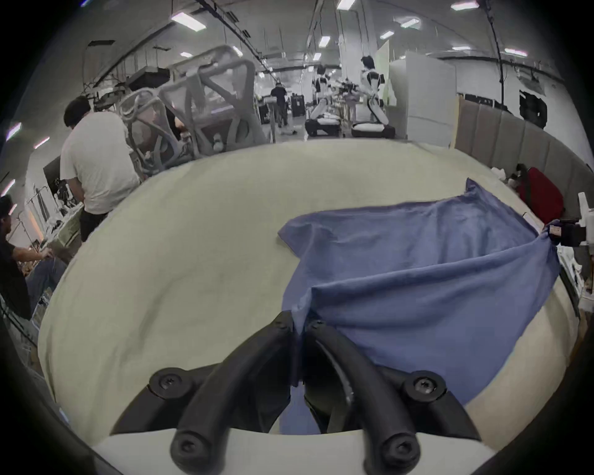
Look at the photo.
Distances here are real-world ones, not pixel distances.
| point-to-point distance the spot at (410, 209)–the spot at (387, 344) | 23.5 cm |
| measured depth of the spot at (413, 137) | 221.8 cm |
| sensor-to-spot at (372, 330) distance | 13.5 cm |
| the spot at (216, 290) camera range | 18.9 cm |
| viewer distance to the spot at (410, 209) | 26.6 cm |
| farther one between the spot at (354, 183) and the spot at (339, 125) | the spot at (339, 125) |
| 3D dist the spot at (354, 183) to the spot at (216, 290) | 33.8 cm |
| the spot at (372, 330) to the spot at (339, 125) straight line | 368.6 cm |
